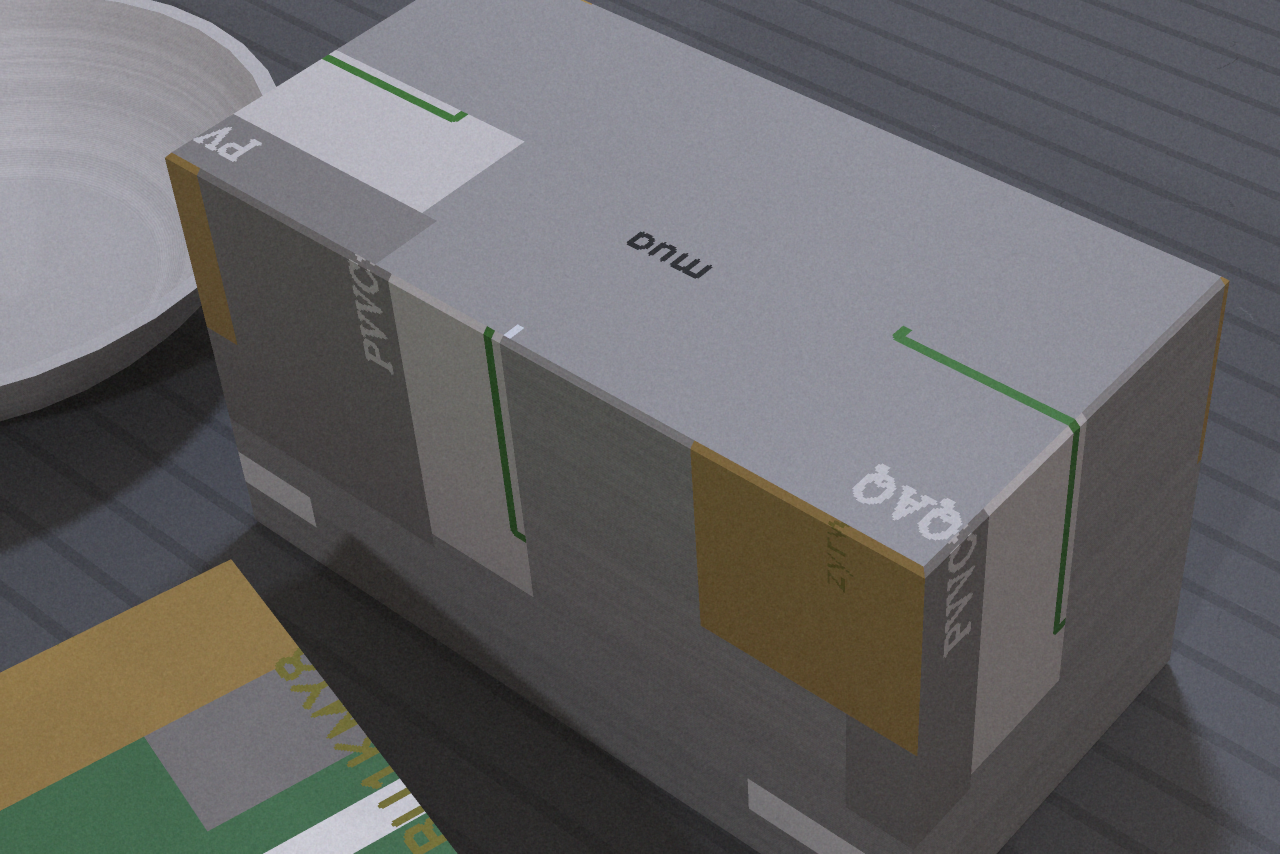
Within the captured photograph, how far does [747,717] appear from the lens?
0.293 metres

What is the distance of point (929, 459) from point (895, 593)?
1.7cm

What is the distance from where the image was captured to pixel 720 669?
11.43 inches

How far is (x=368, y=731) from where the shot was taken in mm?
332

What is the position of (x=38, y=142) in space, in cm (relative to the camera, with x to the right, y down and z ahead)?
(-11.7, -5.5, 43.5)

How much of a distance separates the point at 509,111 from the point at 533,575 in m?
0.066

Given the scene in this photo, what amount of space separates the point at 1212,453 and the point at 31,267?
21.4 centimetres

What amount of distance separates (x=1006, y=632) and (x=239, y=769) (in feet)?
0.321

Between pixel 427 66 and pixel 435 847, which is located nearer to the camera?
pixel 435 847

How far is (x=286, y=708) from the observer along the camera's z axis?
290 millimetres

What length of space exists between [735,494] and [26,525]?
15.3 cm

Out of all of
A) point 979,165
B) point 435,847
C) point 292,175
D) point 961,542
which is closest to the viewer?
point 961,542

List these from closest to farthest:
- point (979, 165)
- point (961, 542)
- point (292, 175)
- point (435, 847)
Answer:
1. point (961, 542)
2. point (435, 847)
3. point (292, 175)
4. point (979, 165)

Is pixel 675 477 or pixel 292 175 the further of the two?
pixel 292 175

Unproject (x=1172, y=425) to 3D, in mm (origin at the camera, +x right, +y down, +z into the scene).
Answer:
(69, 0, 290)

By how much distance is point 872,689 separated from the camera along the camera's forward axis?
0.881ft

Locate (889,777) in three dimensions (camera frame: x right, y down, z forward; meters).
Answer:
(0.031, 0.043, 0.277)

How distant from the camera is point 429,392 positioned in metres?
0.302

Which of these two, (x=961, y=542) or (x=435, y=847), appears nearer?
(x=961, y=542)

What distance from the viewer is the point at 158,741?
0.287 m

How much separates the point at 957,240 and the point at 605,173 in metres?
0.049

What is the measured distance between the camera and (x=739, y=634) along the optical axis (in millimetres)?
282

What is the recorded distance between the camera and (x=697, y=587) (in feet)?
0.928
